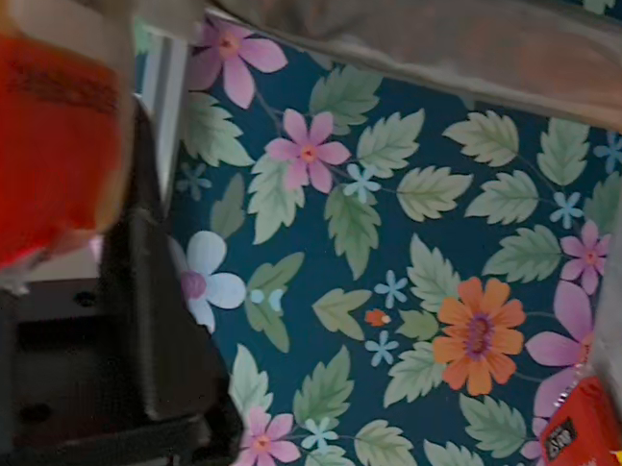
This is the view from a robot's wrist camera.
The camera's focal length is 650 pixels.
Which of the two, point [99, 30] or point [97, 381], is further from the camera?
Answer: point [97, 381]
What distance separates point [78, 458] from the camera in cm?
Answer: 17.9
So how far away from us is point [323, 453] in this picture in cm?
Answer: 58.1
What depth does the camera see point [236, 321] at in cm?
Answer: 57.1
